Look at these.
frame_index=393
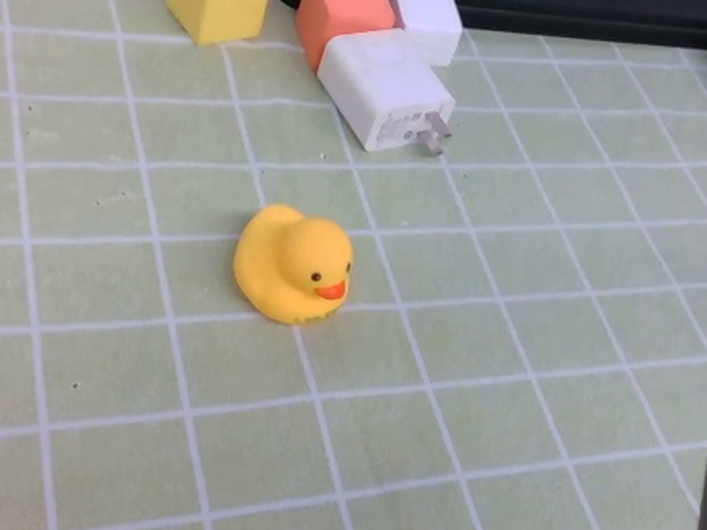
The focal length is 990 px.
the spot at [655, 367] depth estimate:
17 in
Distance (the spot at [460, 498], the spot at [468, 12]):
11 in
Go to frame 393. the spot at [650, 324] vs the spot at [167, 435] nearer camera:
the spot at [167, 435]
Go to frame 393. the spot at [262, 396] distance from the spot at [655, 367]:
7 in
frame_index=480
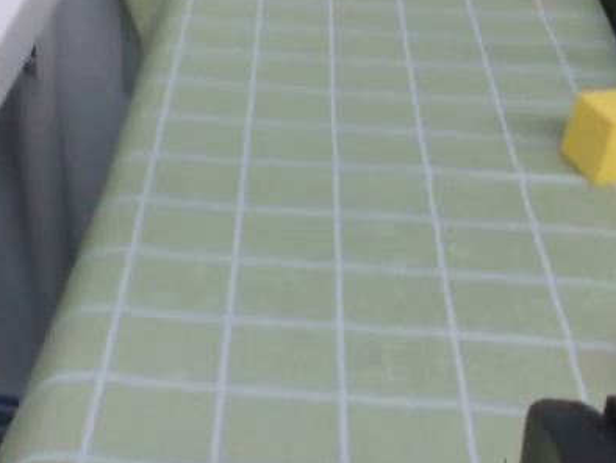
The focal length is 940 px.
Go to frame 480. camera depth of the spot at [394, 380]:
15 in
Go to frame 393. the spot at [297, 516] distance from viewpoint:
13 in
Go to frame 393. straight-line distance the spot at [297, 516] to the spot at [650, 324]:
8 in
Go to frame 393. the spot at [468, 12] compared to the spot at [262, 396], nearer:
the spot at [262, 396]
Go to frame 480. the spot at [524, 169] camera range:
20 in
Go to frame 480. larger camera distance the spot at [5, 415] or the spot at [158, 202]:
the spot at [5, 415]
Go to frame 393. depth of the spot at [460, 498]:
14 in
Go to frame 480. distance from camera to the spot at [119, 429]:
14 in
